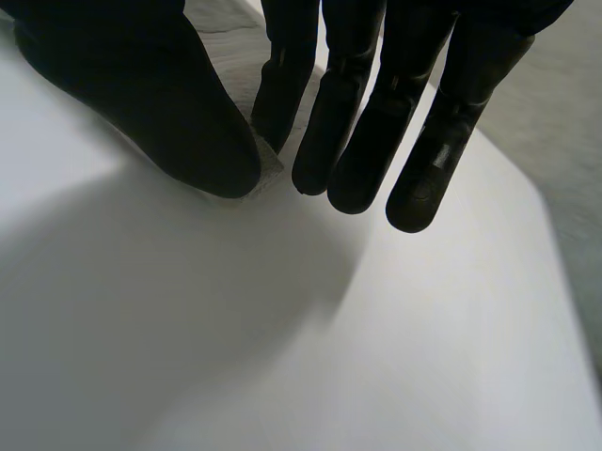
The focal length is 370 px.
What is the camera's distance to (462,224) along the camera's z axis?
296 mm

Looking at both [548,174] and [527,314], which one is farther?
[548,174]

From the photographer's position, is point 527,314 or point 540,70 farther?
point 540,70

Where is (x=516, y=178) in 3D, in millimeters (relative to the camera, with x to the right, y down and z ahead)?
(316, -64, 530)

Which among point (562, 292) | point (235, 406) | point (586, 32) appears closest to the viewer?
point (235, 406)

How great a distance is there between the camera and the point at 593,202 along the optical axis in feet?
1.88

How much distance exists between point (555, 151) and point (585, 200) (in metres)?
0.09

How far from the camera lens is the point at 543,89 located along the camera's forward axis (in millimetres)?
534

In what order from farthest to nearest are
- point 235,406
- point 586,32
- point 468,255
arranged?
point 586,32 > point 468,255 > point 235,406

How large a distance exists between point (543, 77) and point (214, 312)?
0.60 meters

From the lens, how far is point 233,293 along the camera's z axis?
135 millimetres

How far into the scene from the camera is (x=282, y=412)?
0.407 feet

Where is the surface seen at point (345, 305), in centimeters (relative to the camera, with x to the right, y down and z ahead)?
(2.1, 3.7, 16.6)

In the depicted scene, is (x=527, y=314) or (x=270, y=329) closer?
(x=270, y=329)

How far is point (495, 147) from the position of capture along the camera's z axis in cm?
57.9

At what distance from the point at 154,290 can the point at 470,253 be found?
0.766 ft

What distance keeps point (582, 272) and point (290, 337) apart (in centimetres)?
69.1

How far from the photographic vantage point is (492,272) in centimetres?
27.9

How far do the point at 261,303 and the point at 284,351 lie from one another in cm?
1.9

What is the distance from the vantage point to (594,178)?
0.56m

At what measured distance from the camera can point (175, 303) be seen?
12.0cm

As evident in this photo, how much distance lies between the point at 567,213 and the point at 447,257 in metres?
0.49

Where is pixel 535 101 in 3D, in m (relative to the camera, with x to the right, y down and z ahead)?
(0.353, -0.180, 0.544)
